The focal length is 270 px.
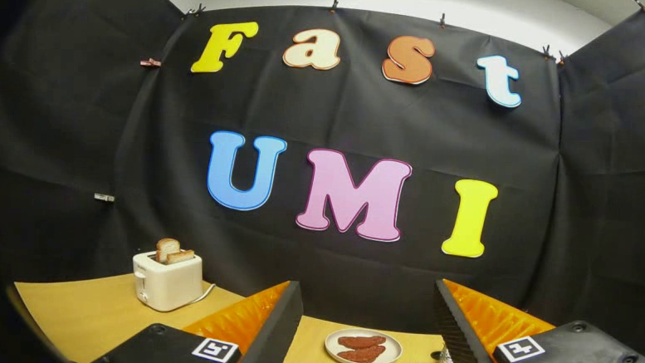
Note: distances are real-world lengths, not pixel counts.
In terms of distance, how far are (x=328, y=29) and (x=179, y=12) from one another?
1023 mm

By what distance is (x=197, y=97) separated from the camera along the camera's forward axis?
41.93 inches

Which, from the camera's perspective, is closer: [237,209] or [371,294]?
[371,294]

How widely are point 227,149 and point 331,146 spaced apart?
401 millimetres

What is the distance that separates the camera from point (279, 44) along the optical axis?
40.14 inches

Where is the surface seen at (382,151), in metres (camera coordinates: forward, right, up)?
(0.863, 0.192, 0.111)

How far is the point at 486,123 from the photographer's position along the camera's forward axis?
800 millimetres

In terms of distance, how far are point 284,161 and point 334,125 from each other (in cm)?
22.2

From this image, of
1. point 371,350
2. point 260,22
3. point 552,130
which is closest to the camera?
point 371,350

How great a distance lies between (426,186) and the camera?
818mm

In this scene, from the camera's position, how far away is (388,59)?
909 mm

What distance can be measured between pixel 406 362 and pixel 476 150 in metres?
0.773

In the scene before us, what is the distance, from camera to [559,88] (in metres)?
0.744

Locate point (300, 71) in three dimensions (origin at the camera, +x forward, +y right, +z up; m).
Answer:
(0.973, -0.099, 0.484)

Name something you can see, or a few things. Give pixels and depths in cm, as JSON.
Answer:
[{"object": "toaster", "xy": [167, 282], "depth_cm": 59.3}, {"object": "plate", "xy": [364, 348], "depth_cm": 54.5}]

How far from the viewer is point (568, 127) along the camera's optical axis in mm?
693

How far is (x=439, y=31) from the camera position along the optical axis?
885 mm

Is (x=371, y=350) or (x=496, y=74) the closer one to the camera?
(x=371, y=350)
